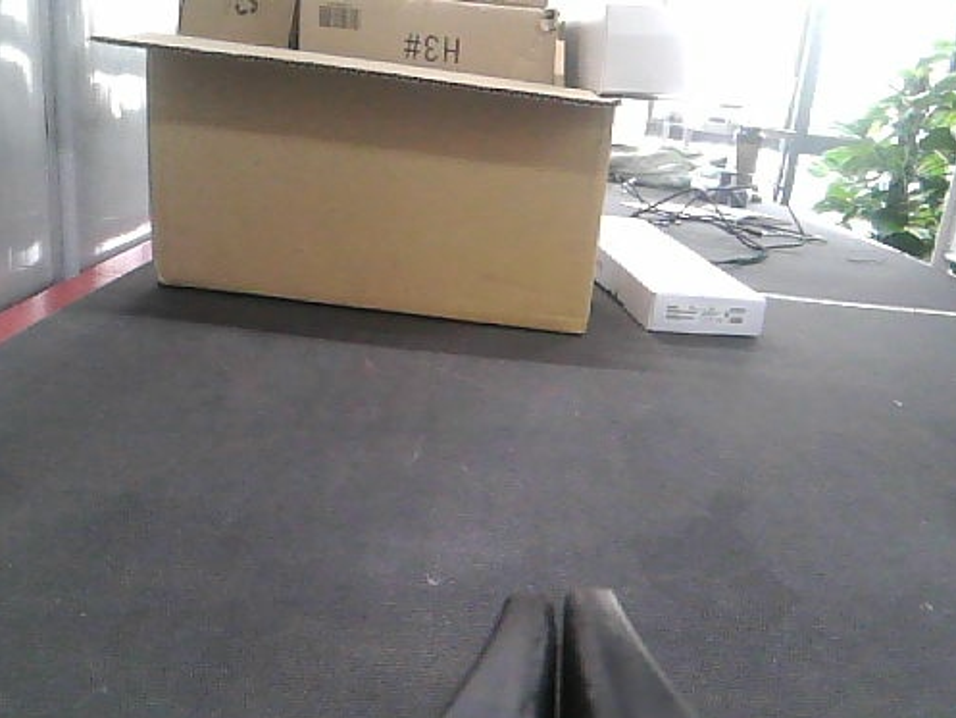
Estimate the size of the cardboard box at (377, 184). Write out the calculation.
Real size: about 44.3 cm
Opposite edges: (150, 157), (599, 211)
Size in the image = sqrt((599 - 150)^2 + (211 - 157)^2) = 452 px
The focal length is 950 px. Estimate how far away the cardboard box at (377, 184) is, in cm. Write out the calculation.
Distance = focal length * real size / size in the image = 950 * 44.3 / 452 = 93.1 cm
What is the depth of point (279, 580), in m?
0.48
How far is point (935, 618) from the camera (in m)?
0.53
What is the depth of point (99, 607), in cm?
44.1
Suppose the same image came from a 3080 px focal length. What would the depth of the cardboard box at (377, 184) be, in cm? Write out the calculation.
Distance = focal length * real size / size in the image = 3080 * 44.3 / 452 = 301.9 cm
